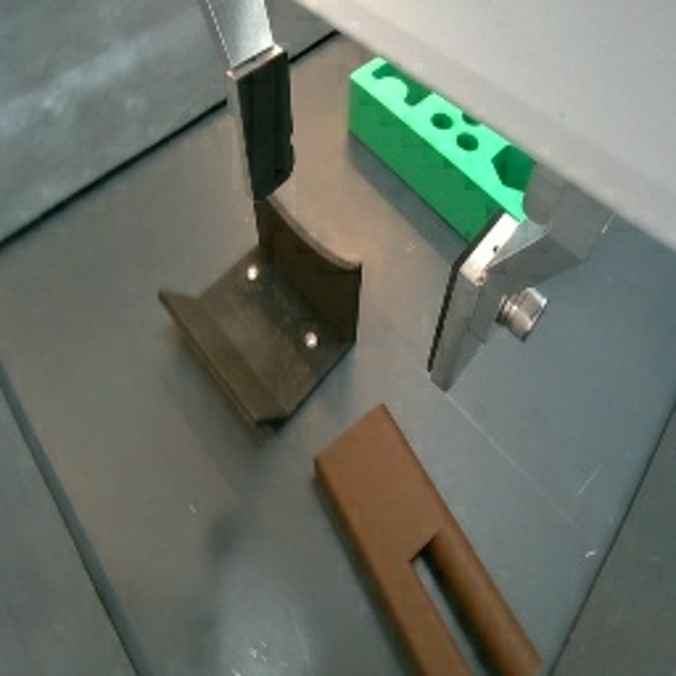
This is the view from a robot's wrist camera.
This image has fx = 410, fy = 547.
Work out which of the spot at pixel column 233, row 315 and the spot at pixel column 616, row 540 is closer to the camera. the spot at pixel column 616, row 540
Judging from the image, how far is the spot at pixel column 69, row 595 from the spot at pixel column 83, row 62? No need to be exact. about 38 centimetres
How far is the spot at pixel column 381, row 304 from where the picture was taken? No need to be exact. about 37 centimetres
